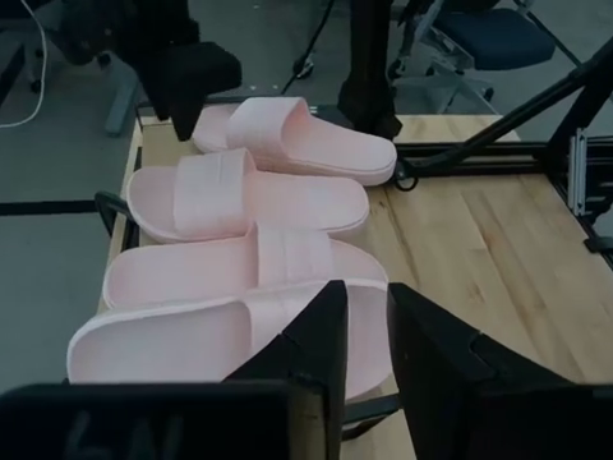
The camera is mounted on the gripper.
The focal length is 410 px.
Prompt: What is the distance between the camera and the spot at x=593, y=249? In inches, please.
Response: Approximately 25.8 inches.

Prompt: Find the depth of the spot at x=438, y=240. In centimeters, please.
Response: Approximately 65.0 centimeters.

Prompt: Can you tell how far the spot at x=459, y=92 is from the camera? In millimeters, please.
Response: Somewhere near 2340 millimeters.

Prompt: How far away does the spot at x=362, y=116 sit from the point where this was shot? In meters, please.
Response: Its depth is about 0.602 meters.

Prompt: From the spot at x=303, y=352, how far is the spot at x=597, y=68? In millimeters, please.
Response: Looks like 749 millimeters.

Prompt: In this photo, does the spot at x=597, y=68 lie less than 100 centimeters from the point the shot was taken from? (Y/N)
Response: Y

